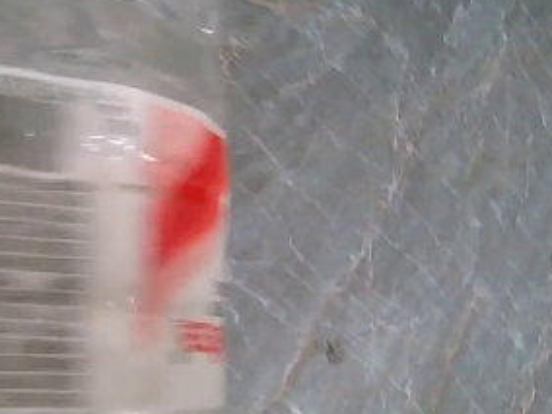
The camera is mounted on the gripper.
How far from the camera would you say the spot at pixel column 321, row 240 is?
[a] 8.6 inches [b] 14.6 inches

a

How far from the camera would you say the spot at pixel column 510, row 282 is?
[a] 22.1 inches [b] 5.2 inches [c] 2.5 inches [d] 10.8 inches

d

How far from the camera would you say the spot at pixel column 401, row 28 is?
[a] 21.2 inches [b] 10.3 inches [c] 5.0 inches [d] 43.6 inches

b

How far from the camera would you say the spot at pixel column 306, row 236 is?
[a] 28.6 inches [b] 8.5 inches [c] 15.6 inches

b

How far from the camera would you say the spot at pixel column 267, row 337 is?
[a] 7.9 inches [b] 5.4 inches [c] 11.5 inches [d] 16.7 inches

a

How far from the camera would you say the spot at pixel column 364, row 249 is?
[a] 13.3 inches [b] 6.2 inches [c] 4.2 inches [d] 9.1 inches

d

